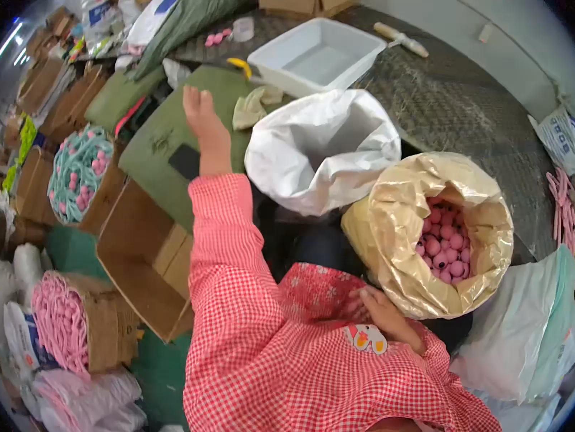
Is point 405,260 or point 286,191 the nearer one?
point 405,260

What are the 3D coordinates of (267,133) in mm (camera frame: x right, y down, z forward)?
(-49, -198, 500)

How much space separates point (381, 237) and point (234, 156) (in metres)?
0.430

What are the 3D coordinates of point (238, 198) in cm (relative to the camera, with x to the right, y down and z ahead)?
(-8.1, -2.9, 35.9)

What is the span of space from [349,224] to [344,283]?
148mm

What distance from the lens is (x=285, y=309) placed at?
0.491 metres

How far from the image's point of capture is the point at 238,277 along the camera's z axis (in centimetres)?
28.0

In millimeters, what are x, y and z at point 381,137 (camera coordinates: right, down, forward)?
(229, -192, 480)

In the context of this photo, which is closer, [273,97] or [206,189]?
[206,189]

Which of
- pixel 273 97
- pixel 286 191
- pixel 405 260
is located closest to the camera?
pixel 405 260

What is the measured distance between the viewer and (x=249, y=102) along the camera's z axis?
1.942ft

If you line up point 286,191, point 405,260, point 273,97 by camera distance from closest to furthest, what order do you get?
point 405,260 < point 286,191 < point 273,97

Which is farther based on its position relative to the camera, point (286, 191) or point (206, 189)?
point (286, 191)

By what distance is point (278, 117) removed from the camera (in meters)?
0.499

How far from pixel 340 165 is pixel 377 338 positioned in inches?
15.06

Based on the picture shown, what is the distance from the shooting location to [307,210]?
50.4 centimetres

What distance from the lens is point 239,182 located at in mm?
363

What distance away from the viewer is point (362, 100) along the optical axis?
1.499 feet

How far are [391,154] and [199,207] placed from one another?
0.447 meters

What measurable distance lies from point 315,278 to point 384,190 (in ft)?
0.885

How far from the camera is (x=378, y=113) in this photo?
45.3cm

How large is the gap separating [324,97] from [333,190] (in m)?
0.234

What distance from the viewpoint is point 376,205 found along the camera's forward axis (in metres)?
0.331
